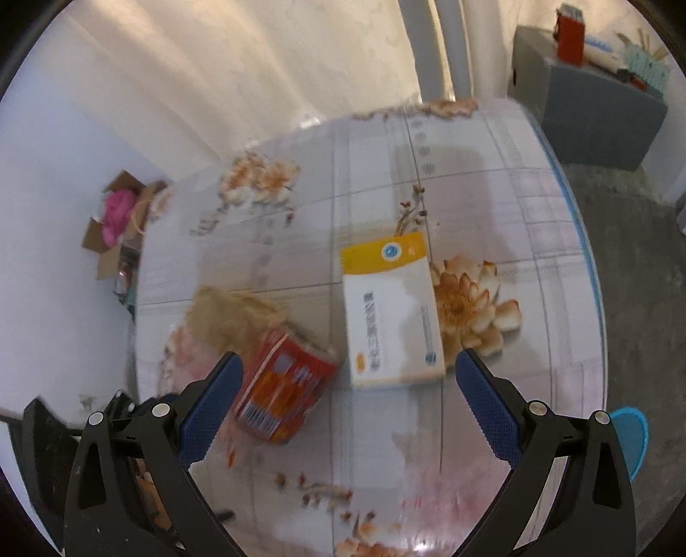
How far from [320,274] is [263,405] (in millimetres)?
130

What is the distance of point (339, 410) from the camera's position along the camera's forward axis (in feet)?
0.666

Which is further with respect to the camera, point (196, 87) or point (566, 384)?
point (196, 87)

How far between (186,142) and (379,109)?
44.42 inches

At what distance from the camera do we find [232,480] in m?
0.209

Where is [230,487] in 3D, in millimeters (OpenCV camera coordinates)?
(-135, 234, 206)

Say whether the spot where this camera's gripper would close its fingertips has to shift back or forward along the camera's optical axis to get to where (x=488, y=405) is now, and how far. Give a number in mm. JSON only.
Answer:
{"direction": "back", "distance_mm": 55}

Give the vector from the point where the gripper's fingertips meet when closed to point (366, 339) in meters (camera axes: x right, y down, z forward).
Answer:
(0.011, 0.004, 0.050)

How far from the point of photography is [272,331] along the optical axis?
0.602 ft

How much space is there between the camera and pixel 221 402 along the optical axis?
0.267 ft

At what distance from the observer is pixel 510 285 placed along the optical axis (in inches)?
7.34

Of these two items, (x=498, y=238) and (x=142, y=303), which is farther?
(x=142, y=303)

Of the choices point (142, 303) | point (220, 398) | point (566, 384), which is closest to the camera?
point (220, 398)

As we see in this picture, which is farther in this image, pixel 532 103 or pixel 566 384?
pixel 532 103

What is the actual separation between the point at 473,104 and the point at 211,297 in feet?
1.216

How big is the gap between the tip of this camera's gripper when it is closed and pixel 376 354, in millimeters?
50

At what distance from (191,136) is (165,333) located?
1117 millimetres

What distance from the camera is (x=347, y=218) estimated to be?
10.10 inches

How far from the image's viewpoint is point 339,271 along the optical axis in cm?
24.3

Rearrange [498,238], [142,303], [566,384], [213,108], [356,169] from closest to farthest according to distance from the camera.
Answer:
[566,384], [498,238], [356,169], [142,303], [213,108]

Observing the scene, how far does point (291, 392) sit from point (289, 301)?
0.097m

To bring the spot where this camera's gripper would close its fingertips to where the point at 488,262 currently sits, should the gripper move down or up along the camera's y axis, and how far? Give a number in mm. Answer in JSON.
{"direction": "up", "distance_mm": 52}

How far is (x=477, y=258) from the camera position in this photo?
0.663 feet

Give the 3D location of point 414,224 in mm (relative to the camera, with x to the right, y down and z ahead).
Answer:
(59, -51, 231)

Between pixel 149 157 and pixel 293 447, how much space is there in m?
1.223

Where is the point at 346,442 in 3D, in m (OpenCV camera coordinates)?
(-0.002, 0.136, 0.192)

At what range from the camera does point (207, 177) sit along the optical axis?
0.387 metres
